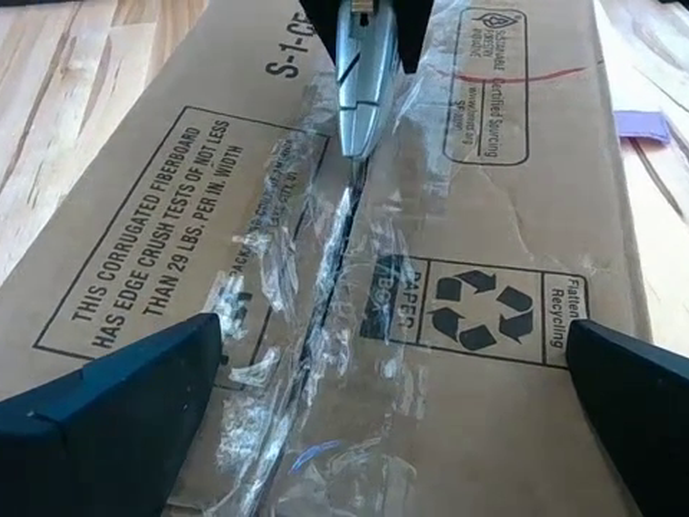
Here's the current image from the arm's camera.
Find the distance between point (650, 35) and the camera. approximately 33.7 cm
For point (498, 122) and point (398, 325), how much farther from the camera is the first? approximately 4.4 cm
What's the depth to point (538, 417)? approximately 9.9 cm
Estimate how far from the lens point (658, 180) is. approximately 26.8 cm
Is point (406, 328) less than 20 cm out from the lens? yes
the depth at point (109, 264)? approximately 12.8 cm
